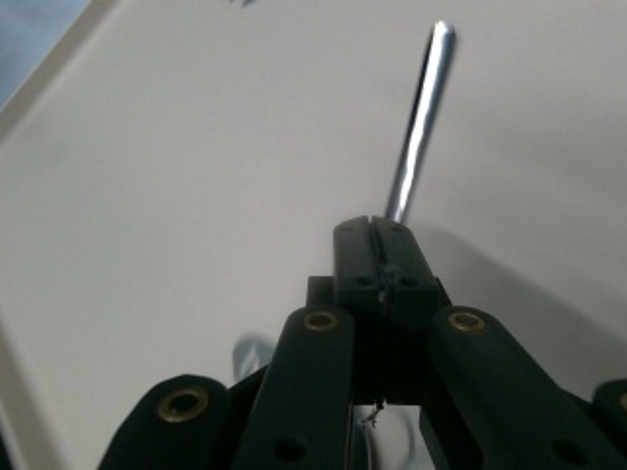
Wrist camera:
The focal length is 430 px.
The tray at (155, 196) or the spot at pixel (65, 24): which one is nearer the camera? Of the tray at (155, 196) and the spot at pixel (65, 24), the lower depth value goes to the tray at (155, 196).
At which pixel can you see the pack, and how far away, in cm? I can't spot any pack.
